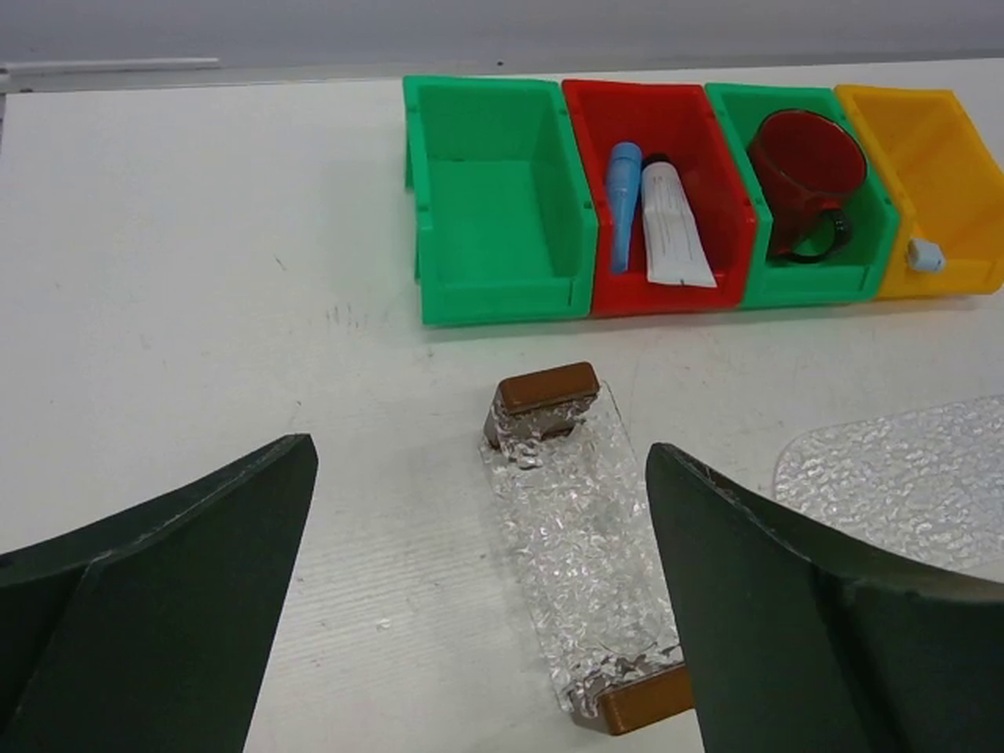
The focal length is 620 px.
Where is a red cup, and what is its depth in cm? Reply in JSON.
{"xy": [810, 165], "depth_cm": 47.7}
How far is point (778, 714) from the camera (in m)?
0.079
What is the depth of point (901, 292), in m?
0.492
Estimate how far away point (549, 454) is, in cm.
42.2
